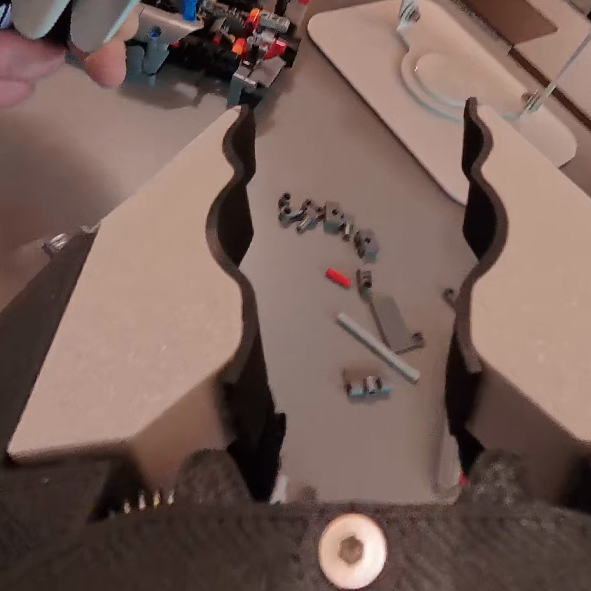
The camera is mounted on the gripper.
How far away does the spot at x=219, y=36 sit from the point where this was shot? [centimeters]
Roughly 37.8 centimeters.
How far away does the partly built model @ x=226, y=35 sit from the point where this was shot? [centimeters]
Roughly 38.2 centimeters.
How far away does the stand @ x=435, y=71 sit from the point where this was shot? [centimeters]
Roughly 44.1 centimeters.
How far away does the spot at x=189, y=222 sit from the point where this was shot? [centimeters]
Roughly 9.4 centimeters.
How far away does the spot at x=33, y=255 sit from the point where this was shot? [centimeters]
Roughly 30.8 centimeters.
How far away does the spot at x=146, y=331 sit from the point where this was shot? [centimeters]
Roughly 8.0 centimeters.
